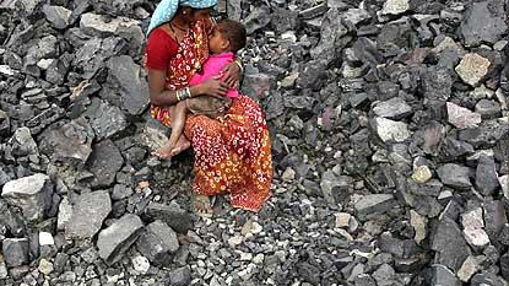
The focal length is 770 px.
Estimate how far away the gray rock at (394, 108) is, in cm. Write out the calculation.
Endpoints: (374, 114), (408, 104)
Actual size ≈ 22.6 cm
Apparent size = √((408 − 374)² + (114 − 104)²) = 35 px
Distance from the camera = focal length × actual size / apparent size = 770 × 22.6 / 35 = 497.2 cm
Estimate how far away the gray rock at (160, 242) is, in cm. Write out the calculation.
Endpoints: (144, 227), (174, 255)
Actual size ≈ 23.9 cm
Apparent size = √((174 − 144)² + (255 − 227)²) = 41 px
Distance from the camera = focal length × actual size / apparent size = 770 × 23.9 / 41 = 448.9 cm
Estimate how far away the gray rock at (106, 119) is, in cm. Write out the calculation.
Endpoints: (96, 98), (116, 136)
Actual size ≈ 27.7 cm
Apparent size = √((116 − 96)² + (136 − 98)²) = 43 px
Distance from the camera = focal length × actual size / apparent size = 770 × 27.7 / 43 = 496.0 cm
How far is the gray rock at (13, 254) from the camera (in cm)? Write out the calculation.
Endpoints: (15, 238), (15, 267)
Actual size ≈ 16.4 cm
Apparent size = 267 − 238 = 29 px
Distance from the camera = focal length × actual size / apparent size = 770 × 16.4 / 29 = 435.4 cm
